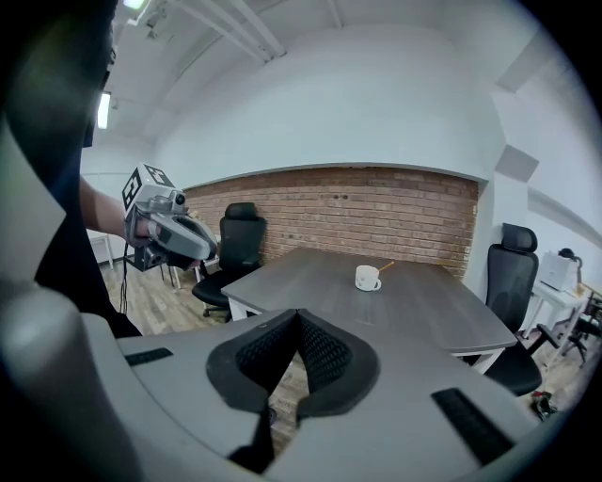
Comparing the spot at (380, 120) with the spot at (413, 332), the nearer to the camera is the spot at (413, 332).
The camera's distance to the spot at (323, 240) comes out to one hundred seventeen centimetres.
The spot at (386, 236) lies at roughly ninety-six centimetres from the camera.
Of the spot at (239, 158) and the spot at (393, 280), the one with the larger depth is the spot at (239, 158).
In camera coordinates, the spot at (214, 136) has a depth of one hundred thirty-one centimetres.
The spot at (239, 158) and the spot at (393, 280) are one hundred fifty-eight centimetres apart.
